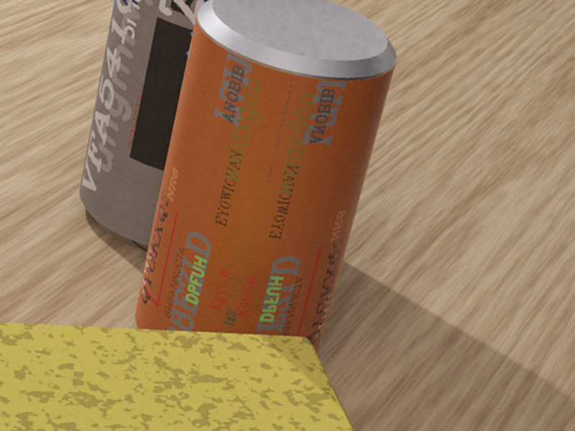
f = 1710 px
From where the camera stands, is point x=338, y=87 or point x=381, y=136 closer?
Point x=338, y=87.
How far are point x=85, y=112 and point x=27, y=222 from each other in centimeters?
11.1 centimetres.
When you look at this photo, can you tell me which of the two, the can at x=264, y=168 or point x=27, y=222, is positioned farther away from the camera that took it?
Point x=27, y=222.
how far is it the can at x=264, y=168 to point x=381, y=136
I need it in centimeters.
26.5 centimetres.
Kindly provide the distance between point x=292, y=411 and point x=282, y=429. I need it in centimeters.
1.0 centimetres.
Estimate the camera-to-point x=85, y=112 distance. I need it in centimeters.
74.8 centimetres.
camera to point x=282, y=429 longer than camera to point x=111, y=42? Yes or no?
No.
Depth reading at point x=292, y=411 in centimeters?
49.7 centimetres.
